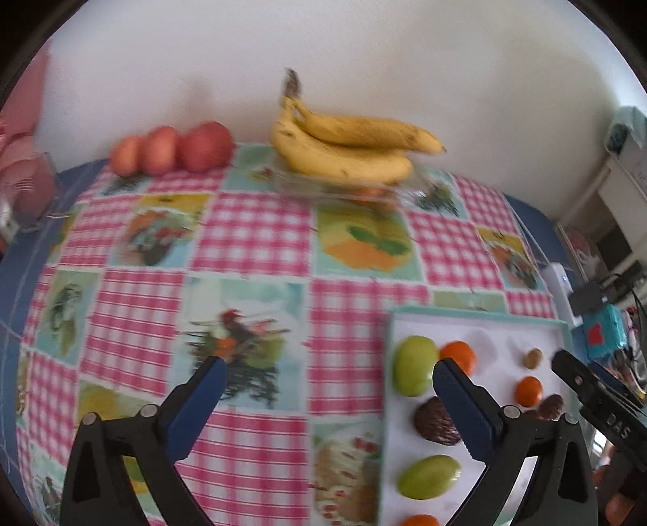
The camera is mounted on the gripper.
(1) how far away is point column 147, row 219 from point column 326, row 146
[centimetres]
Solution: About 23.4 centimetres, straight-line.
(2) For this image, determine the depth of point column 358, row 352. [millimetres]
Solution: Maybe 210 millimetres.
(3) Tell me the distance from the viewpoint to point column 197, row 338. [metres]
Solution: Its depth is about 0.193 metres.
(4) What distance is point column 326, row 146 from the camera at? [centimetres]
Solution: It's roughly 25.1 centimetres from the lens.
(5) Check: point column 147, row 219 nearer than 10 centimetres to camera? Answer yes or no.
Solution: no
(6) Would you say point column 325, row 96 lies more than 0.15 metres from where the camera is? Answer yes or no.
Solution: yes
